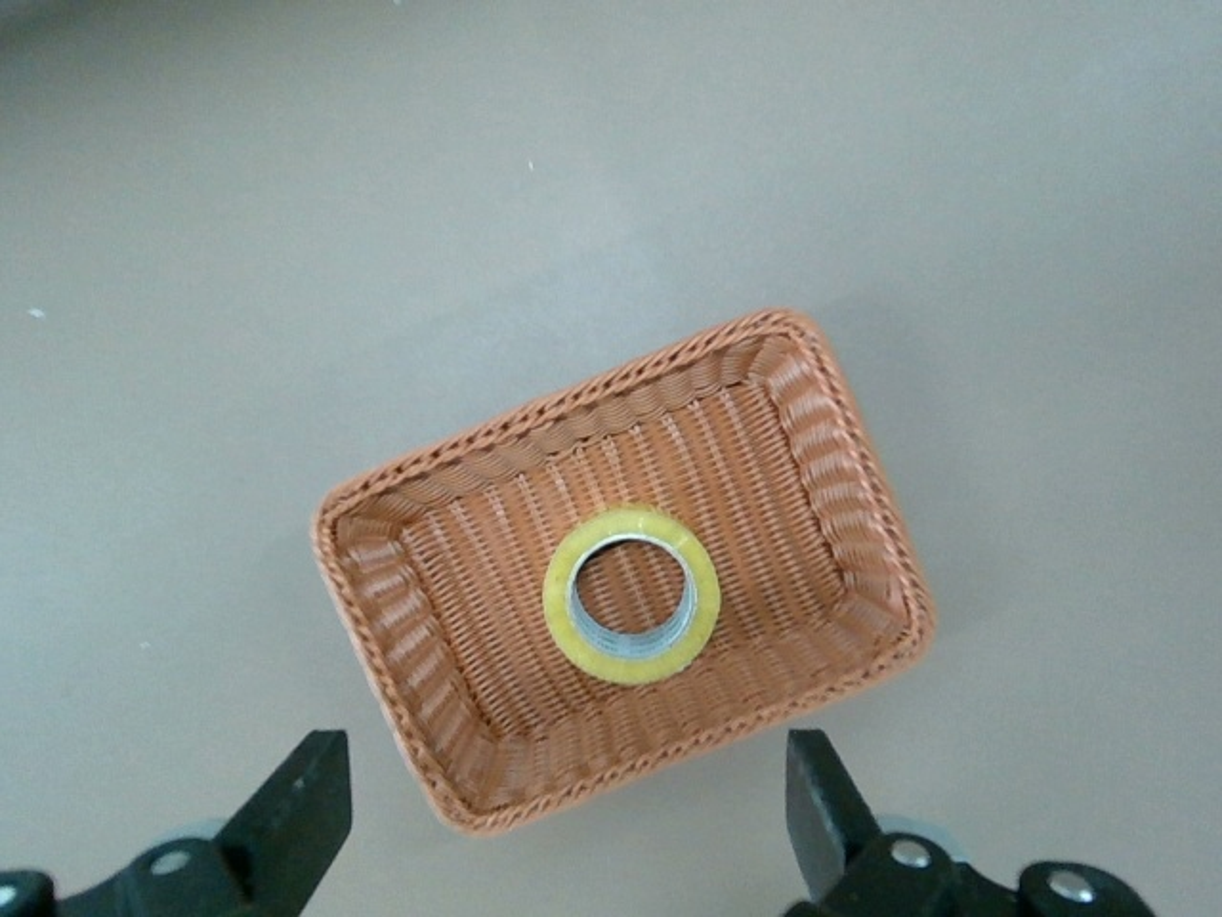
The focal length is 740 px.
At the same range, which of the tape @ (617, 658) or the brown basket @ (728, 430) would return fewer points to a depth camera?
the tape
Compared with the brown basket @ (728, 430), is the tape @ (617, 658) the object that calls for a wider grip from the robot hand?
no
